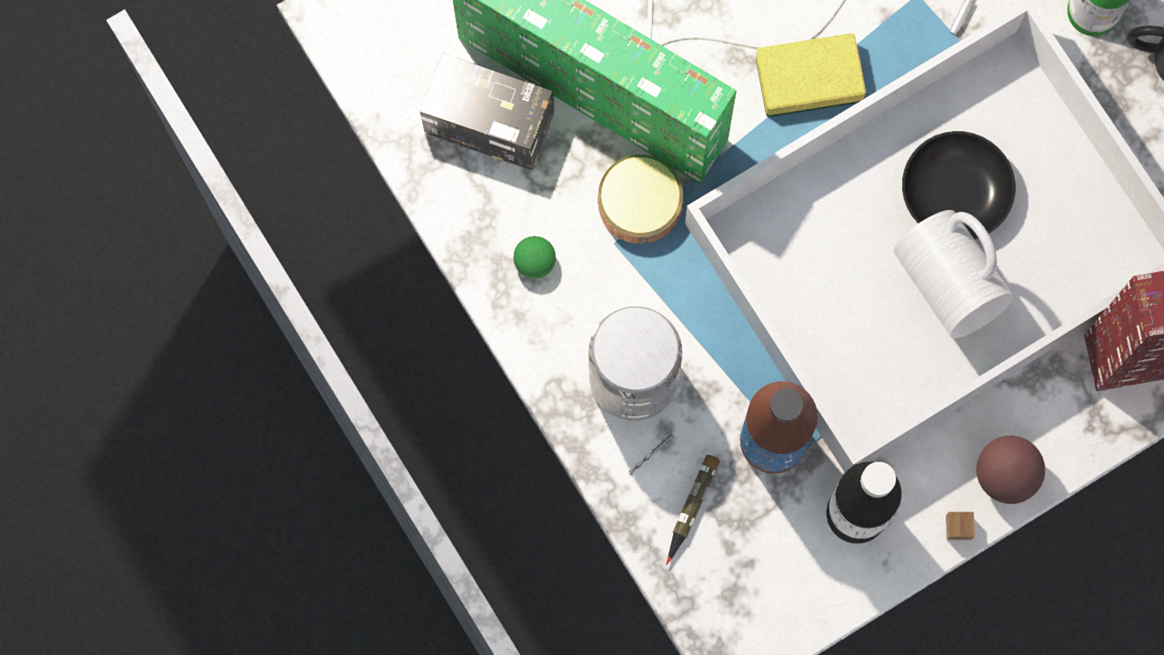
1. Give the depth of the spot at (x=298, y=1) relative to the camera. In m, please.
2.95
2. Quick one: depth of the spot at (x=13, y=452)? In m, please.
3.62
3. dist the ball @ (x=534, y=256) to the sponge @ (x=810, y=75)? In m, please.
0.33
4. Which is further into the scene, the spot at (x=159, y=481) or the spot at (x=1050, y=192)?
spot at (x=159, y=481)
5. Find the depth of the bottle @ (x=777, y=427). In m, please.
2.68
6. I'm wondering how far the bottle @ (x=777, y=427) is from the spot at (x=298, y=1). In m, please.
0.69
7. What is the distance between the camera and the spot at (x=1140, y=335)? In m, please.
2.62
